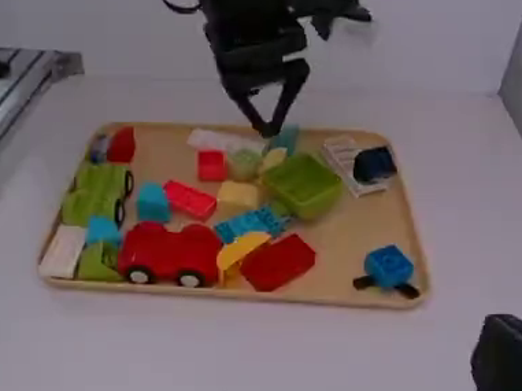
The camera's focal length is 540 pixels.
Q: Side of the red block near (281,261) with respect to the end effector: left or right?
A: right
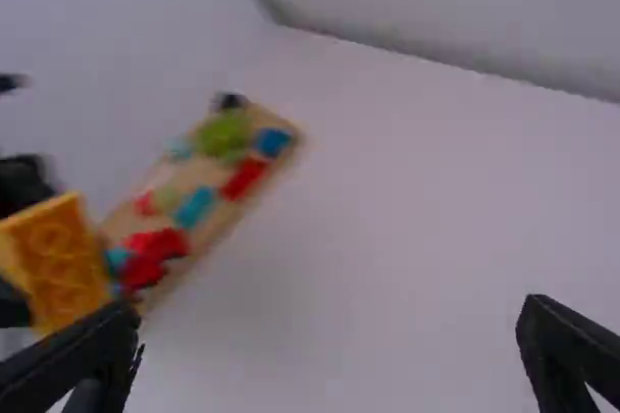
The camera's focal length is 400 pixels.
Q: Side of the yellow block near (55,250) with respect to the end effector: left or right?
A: left
